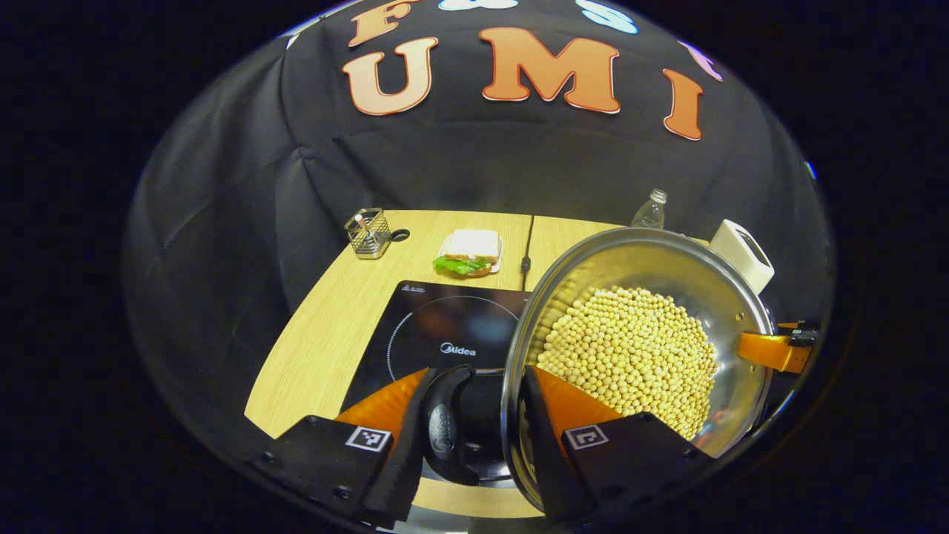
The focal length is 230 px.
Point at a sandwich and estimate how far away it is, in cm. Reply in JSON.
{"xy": [469, 256], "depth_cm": 41.1}
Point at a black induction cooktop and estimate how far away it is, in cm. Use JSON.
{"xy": [446, 325], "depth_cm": 29.2}
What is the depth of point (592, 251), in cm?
16.8
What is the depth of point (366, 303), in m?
0.366
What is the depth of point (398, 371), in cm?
23.6
